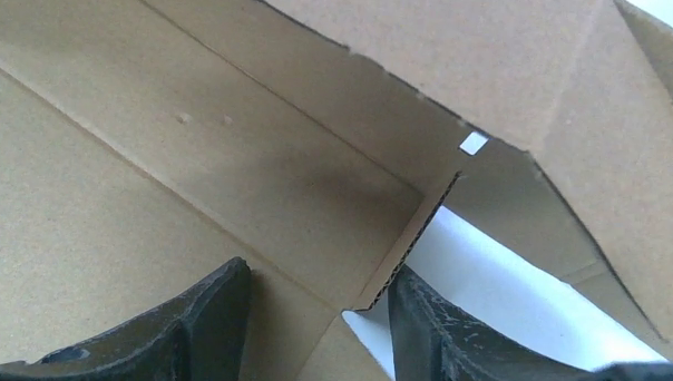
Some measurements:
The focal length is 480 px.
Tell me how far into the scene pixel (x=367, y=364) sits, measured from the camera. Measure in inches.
5.7
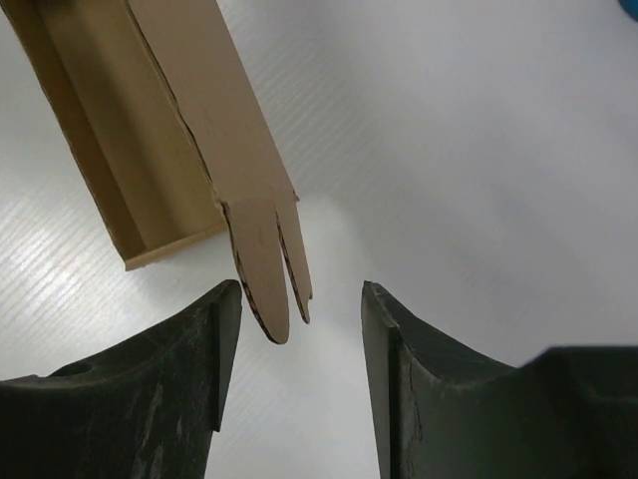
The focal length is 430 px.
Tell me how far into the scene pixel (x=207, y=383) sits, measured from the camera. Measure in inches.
4.2
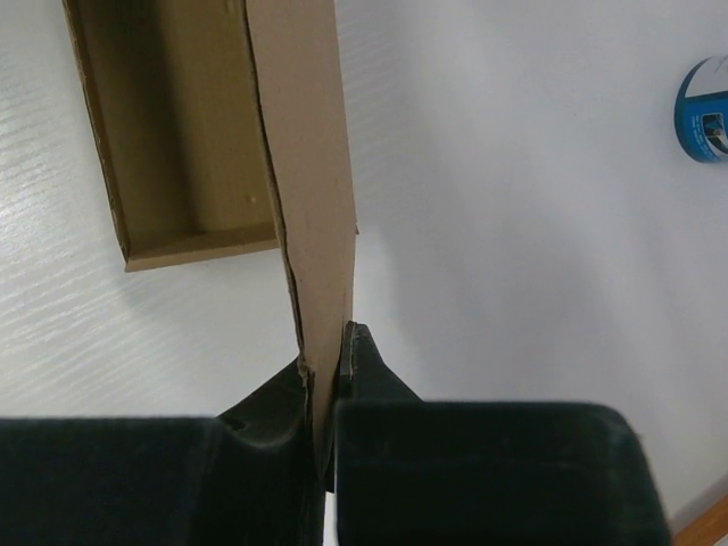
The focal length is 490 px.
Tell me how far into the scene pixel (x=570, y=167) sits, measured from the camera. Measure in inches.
11.1
